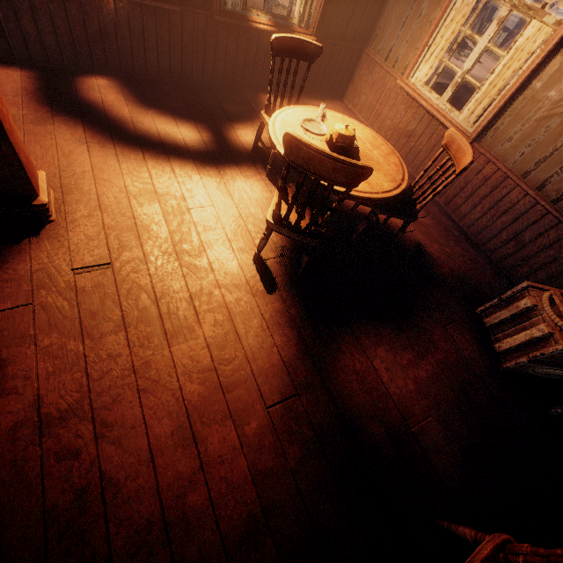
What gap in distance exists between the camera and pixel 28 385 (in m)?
1.63

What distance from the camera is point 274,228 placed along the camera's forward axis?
2238 mm

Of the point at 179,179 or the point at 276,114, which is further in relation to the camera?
the point at 179,179

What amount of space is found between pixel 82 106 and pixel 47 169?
1.15 meters

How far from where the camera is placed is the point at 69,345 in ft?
5.94

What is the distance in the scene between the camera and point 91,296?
2.02 metres

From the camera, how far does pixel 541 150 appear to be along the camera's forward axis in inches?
125

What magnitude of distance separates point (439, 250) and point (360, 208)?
3.73 ft

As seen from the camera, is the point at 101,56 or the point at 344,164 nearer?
the point at 344,164

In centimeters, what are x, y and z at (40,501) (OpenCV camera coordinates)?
(-119, 109, 139)

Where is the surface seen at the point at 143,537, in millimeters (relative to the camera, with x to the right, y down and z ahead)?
(-698, 1296, 1428)

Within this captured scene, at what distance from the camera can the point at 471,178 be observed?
381 cm

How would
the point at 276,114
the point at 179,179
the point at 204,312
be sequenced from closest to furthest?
the point at 204,312 < the point at 276,114 < the point at 179,179

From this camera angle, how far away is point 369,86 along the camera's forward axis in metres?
4.88

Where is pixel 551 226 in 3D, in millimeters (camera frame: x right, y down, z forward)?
(3074, -627, 3209)

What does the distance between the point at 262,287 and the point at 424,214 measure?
9.26 feet

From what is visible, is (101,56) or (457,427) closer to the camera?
(457,427)

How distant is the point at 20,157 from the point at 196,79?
317 centimetres

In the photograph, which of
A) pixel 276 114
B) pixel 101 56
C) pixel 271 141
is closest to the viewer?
pixel 271 141

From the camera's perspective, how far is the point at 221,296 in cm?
232

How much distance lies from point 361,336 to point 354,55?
499cm

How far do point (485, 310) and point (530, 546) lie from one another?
2145 millimetres

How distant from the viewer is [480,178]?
371cm
